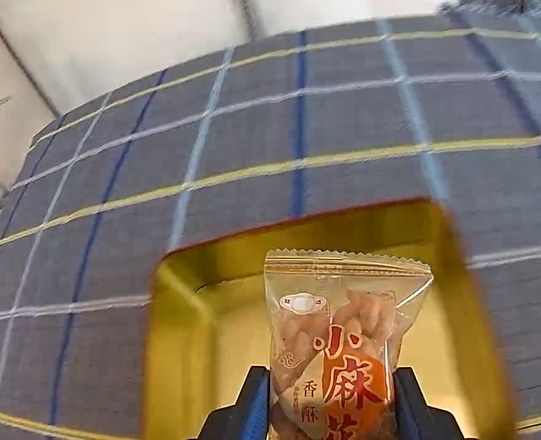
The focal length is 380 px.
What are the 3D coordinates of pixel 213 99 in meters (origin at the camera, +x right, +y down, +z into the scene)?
(-0.069, -0.141, 0.426)

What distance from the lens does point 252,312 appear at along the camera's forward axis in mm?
241

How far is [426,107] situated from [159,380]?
0.308 meters

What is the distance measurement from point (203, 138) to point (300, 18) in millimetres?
392

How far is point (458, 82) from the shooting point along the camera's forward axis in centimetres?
33.2

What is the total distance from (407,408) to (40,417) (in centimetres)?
30.2

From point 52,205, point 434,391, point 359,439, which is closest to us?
point 359,439

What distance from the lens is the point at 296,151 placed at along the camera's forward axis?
0.325 metres

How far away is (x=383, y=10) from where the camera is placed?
1.936 ft

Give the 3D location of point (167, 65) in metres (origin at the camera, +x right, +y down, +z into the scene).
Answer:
(-0.216, -0.315, 0.706)

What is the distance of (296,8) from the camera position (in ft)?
1.999

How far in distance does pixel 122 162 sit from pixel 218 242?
0.797 ft

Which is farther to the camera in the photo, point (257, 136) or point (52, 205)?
point (52, 205)

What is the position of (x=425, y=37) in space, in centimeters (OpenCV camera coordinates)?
(17.8, -23.5, 40.3)

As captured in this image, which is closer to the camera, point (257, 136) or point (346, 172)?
point (346, 172)

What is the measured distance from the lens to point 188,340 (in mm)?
232

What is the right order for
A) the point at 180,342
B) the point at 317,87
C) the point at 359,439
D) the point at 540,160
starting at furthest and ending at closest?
1. the point at 317,87
2. the point at 540,160
3. the point at 180,342
4. the point at 359,439

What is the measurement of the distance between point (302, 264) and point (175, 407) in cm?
13.1

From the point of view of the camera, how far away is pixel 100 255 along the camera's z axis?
32.7 centimetres

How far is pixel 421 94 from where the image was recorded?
332 millimetres

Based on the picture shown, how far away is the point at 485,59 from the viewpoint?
1.143ft

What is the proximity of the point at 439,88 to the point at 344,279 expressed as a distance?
0.965 feet

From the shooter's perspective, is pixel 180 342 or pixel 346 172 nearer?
pixel 180 342
